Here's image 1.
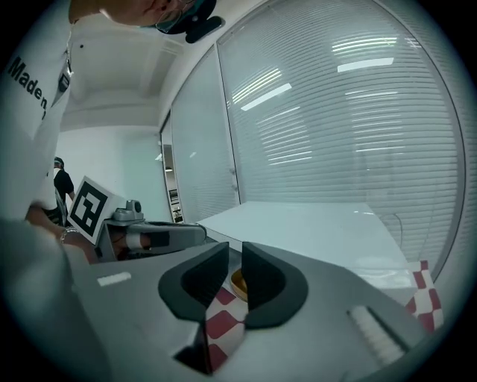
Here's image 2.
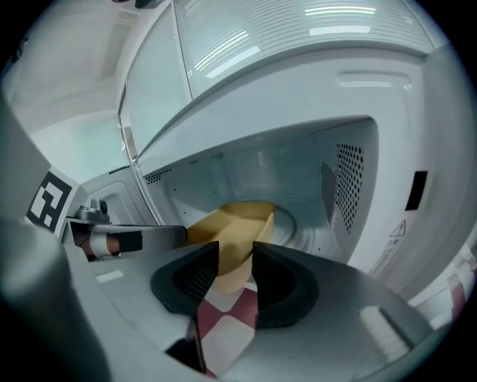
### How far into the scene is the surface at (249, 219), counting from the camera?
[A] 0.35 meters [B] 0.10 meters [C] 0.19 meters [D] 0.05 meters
[C] 0.19 meters

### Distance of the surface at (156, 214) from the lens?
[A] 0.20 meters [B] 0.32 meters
[A] 0.20 meters

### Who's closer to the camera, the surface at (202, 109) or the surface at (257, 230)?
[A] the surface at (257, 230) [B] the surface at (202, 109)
[B] the surface at (202, 109)

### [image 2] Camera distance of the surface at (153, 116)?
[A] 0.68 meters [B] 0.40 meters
[A] 0.68 meters

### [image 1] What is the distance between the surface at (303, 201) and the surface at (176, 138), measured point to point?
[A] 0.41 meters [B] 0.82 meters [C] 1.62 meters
[C] 1.62 meters

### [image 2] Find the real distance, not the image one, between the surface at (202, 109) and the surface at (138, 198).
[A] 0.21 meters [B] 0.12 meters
[A] 0.21 meters

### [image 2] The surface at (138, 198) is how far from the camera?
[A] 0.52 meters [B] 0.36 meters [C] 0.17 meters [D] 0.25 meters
[C] 0.17 meters

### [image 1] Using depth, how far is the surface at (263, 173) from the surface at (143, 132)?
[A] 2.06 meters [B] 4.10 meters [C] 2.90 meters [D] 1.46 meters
[C] 2.90 meters

